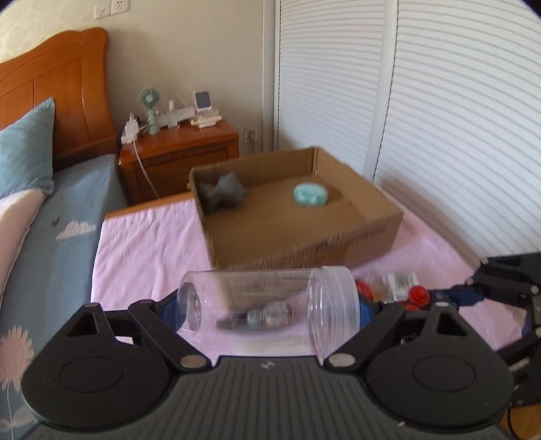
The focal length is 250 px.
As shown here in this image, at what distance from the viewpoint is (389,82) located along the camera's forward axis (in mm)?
553

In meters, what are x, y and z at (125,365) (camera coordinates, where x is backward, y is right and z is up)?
(-0.053, -0.039, -0.037)

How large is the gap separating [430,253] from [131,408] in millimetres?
429

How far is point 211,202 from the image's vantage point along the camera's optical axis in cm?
39.0

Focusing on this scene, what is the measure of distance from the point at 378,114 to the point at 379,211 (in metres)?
0.453

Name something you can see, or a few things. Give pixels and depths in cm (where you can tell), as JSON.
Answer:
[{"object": "pink blanket", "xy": [142, 244], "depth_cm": 37.1}, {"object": "cardboard box", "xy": [372, 234], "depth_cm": 29.5}, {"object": "clear plastic jar", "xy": [271, 310]}]

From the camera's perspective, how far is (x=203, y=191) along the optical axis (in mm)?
387

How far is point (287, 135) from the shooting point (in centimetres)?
128.4

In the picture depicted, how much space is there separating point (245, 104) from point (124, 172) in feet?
2.501

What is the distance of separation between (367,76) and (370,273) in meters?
0.655

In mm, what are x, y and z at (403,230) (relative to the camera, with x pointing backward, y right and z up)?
(-394, 237, -5)

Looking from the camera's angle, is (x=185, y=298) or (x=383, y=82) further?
(x=383, y=82)

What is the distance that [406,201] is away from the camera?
2.120 feet

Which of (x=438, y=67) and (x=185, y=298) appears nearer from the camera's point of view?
(x=185, y=298)

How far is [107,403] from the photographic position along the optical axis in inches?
1.51

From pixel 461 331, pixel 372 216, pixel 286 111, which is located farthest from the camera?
pixel 286 111

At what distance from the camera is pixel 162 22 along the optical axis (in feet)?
2.650

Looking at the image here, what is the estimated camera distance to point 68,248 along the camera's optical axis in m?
0.474
